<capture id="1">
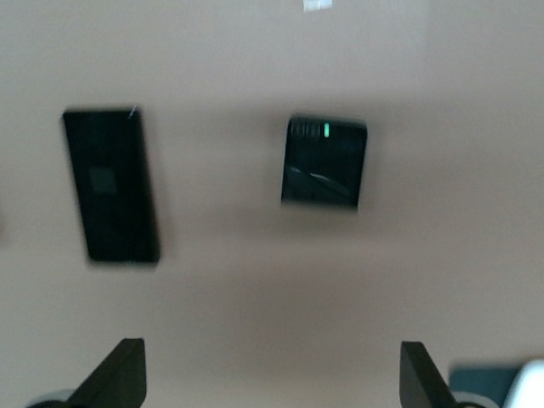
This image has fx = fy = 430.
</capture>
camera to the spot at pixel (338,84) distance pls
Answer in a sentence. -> The distance from the camera to the spot at pixel (338,84) is 36.8 centimetres.
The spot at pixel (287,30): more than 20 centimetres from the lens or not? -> Yes
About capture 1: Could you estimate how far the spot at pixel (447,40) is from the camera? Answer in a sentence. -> The spot at pixel (447,40) has a depth from the camera of 34.6 centimetres.
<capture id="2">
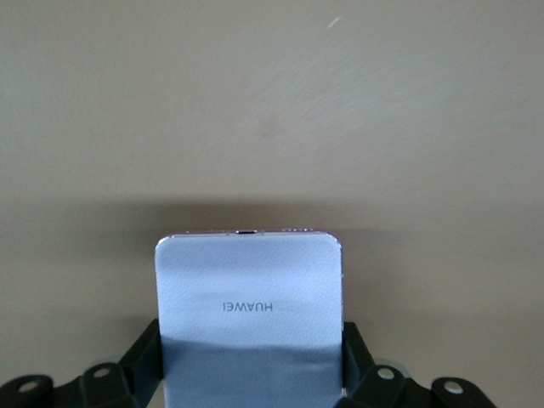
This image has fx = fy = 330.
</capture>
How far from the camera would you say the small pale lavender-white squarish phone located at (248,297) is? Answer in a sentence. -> Relative to the camera, the small pale lavender-white squarish phone located at (248,297) sits at a depth of 12.6 centimetres.
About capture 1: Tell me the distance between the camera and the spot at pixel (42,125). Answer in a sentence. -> In camera coordinates, the spot at pixel (42,125) has a depth of 40.7 centimetres.
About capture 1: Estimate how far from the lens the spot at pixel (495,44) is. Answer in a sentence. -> Relative to the camera, the spot at pixel (495,44) sits at a depth of 34.2 centimetres.
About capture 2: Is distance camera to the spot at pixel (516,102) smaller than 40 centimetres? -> Yes
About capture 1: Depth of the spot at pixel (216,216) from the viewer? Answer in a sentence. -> The camera sees the spot at pixel (216,216) at a depth of 42.5 centimetres.
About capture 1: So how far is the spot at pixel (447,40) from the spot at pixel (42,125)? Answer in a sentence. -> The estimated distance from the spot at pixel (42,125) to the spot at pixel (447,40) is 36.9 centimetres.
